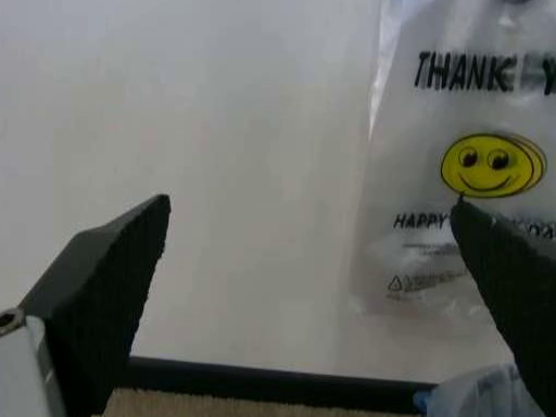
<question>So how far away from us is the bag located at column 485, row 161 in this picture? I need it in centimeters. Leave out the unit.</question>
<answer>43.1</answer>
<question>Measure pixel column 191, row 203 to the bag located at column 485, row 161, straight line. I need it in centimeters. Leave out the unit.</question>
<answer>37.8</answer>
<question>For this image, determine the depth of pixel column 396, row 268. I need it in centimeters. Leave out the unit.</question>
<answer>44.2</answer>
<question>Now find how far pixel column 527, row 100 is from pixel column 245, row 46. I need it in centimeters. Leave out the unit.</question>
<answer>33.0</answer>
